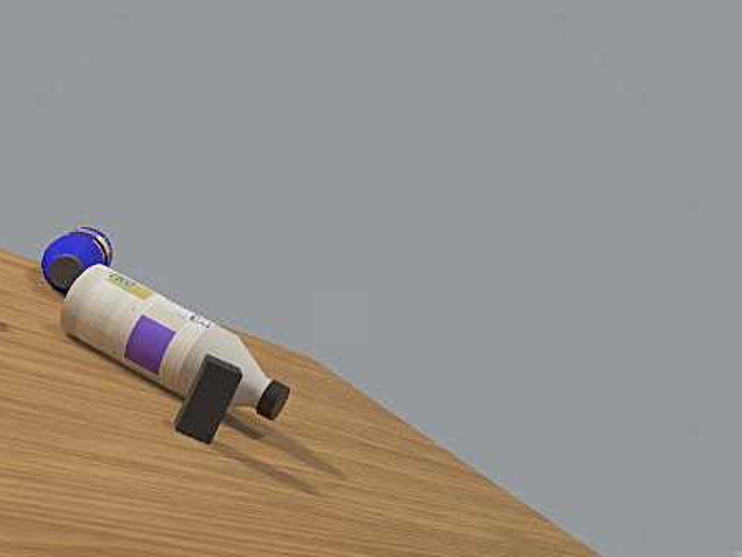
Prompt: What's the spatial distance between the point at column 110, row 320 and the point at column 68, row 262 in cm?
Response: 15.5 centimetres

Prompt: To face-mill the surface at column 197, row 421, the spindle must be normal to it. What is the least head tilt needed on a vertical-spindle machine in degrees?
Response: 90°

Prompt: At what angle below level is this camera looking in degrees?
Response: 2°

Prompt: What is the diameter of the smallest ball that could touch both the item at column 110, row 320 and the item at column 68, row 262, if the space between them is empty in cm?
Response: 7.5 centimetres

